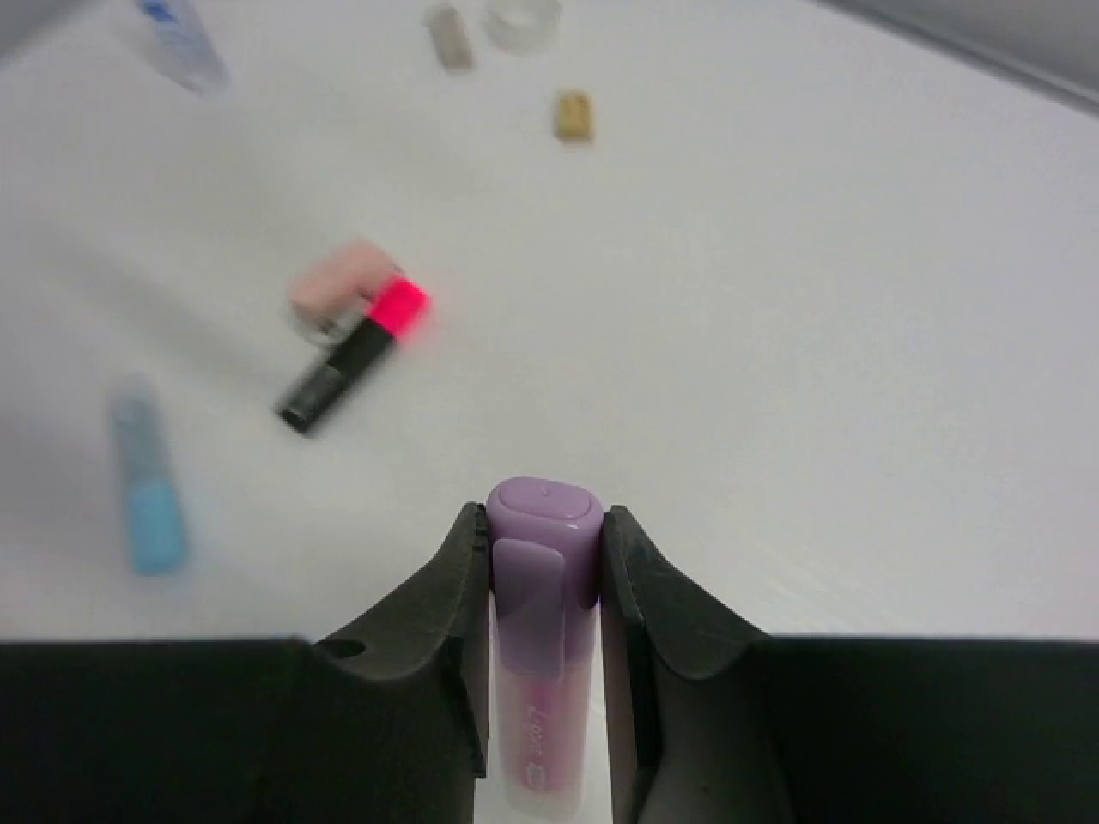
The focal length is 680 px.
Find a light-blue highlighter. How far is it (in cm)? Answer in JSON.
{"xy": [150, 498], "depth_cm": 34.4}
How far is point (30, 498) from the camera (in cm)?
35.3
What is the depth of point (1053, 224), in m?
0.42
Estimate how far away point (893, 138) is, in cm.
44.7
